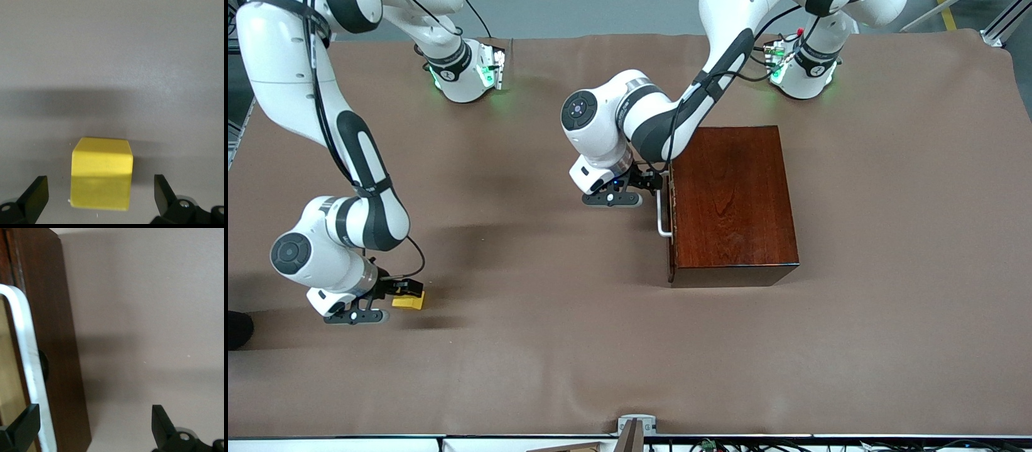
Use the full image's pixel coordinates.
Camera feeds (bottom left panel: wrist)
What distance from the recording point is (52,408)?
0.712 feet

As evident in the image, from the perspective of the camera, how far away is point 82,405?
0.304m

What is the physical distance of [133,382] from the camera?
0.966ft

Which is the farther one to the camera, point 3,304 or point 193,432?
point 3,304

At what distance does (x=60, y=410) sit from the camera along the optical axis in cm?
23.5

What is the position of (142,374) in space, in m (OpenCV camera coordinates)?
(0.046, 0.053, 0.289)

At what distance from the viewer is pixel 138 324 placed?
27.8cm

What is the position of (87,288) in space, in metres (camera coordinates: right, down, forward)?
(-0.036, -0.078, 0.287)

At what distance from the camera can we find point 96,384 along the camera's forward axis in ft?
1.021

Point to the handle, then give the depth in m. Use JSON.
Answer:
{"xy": [28, 361], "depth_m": 0.152}

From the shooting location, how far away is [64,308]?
0.905ft

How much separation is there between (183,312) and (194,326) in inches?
0.93

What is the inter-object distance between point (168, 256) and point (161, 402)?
0.208 meters

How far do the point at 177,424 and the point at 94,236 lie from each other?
0.303 meters

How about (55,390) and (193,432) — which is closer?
(193,432)

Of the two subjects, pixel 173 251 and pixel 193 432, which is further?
pixel 173 251

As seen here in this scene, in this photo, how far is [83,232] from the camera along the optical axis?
0.275m

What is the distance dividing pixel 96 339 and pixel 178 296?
5.27 inches
